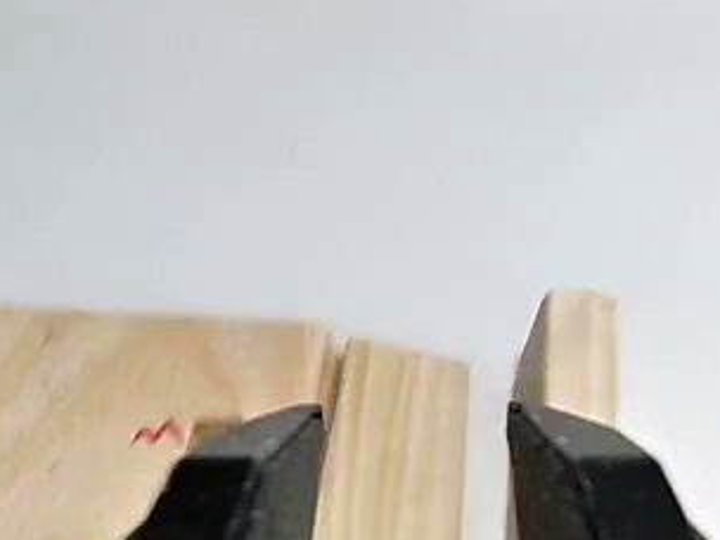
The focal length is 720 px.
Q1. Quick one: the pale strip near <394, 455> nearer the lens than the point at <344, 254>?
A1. yes

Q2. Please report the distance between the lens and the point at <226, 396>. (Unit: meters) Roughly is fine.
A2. 0.19 meters

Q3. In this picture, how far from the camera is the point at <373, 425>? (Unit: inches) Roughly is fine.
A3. 7 inches

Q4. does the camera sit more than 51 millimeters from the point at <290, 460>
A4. yes

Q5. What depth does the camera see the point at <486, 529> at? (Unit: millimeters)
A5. 181 millimeters

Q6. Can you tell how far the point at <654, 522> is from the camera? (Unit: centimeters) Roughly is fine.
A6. 6 centimeters

